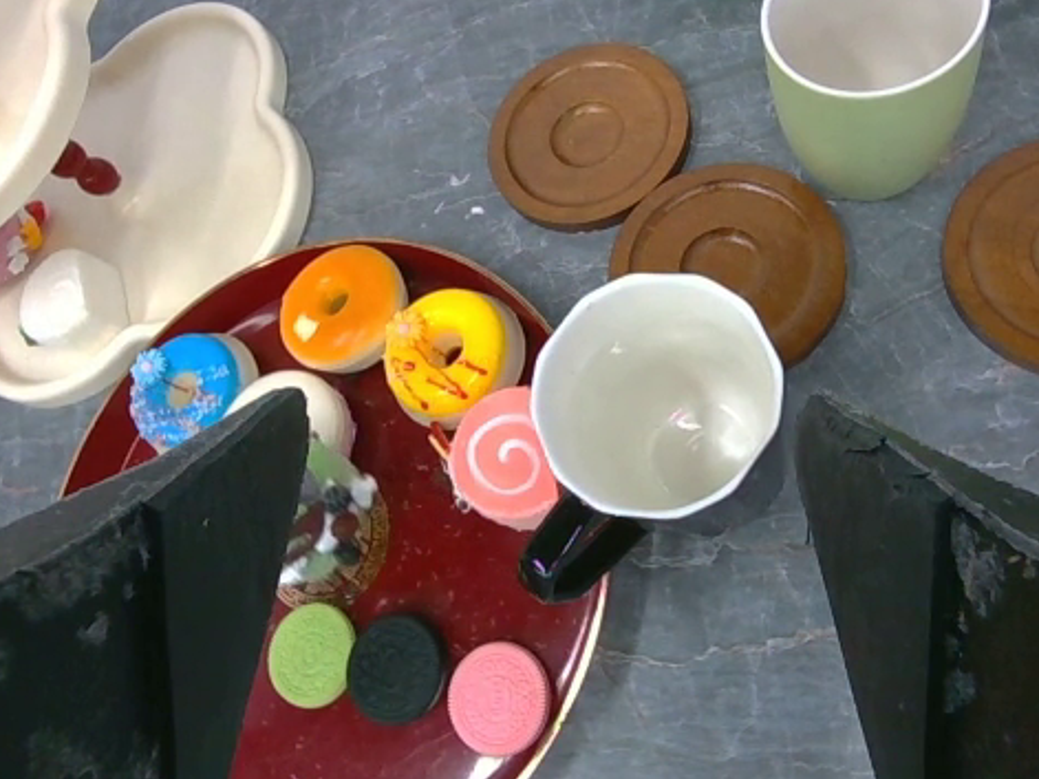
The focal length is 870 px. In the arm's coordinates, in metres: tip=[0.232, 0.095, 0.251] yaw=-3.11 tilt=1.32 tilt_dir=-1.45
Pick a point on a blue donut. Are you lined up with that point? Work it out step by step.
Blue donut: at (173, 407)
Where the gripper would land if lowered straight down: (734, 576)
Error right in the image ≈ -0.272 m
Error up in the image ≈ 0.092 m
Image right, in the arm's axes = (cos(yaw), sin(yaw)) = (cos(-3.11), sin(-3.11)) = (-1.000, -0.032)
Image up, in the arm's axes = (-sin(yaw), cos(yaw)) = (0.032, -1.000)
Move = error right · image right + error up · image up = -0.272 · (-1.000, -0.032) + 0.092 · (0.032, -1.000) = (0.275, -0.083) m
New position = tip + move = (0.232, 0.095) + (0.275, -0.083) = (0.507, 0.012) m
Distance to move = √(0.275² + (-0.083)²) = 0.287 m
Lined up (within 0.02 m)? 0.287 ≥ 0.02, so no
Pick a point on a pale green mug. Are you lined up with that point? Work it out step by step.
Pale green mug: at (874, 18)
Where the gripper would land if lowered straight down: (734, 576)
Error right in the image ≈ 0.088 m
Error up in the image ≈ 0.220 m
Image right, in the arm's axes = (cos(yaw), sin(yaw)) = (cos(-3.11), sin(-3.11)) = (-1.000, -0.032)
Image up, in the arm's axes = (-sin(yaw), cos(yaw)) = (0.032, -1.000)
Move = error right · image right + error up · image up = 0.088 · (-1.000, -0.032) + 0.220 · (0.032, -1.000) = (-0.081, -0.223) m
New position = tip + move = (0.232, 0.095) + (-0.081, -0.223) = (0.151, -0.128) m
Distance to move = √((-0.081)² + (-0.223)²) = 0.237 m
Lined up (within 0.02 m)? 0.237 ≥ 0.02, so no
